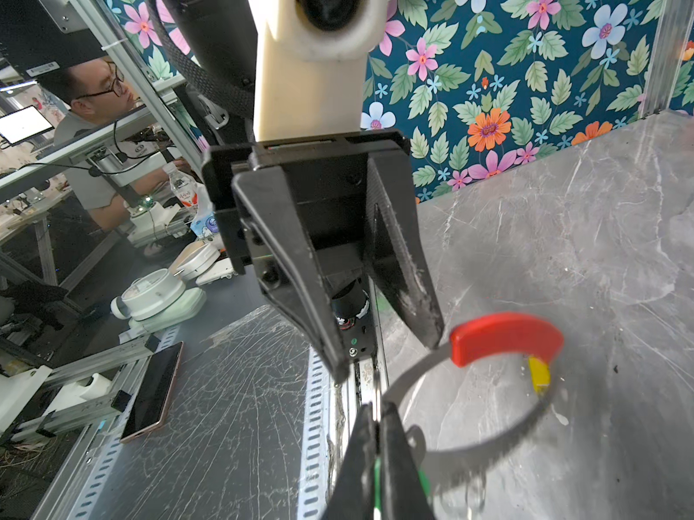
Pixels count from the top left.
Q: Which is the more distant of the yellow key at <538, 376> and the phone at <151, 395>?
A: the phone
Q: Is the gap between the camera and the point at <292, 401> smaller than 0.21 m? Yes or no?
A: no
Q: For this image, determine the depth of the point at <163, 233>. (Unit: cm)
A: 118.0 cm
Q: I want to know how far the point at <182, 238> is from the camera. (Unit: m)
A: 1.231 m
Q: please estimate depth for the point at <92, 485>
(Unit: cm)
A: 50.8 cm
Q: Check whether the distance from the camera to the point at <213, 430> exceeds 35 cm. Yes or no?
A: yes
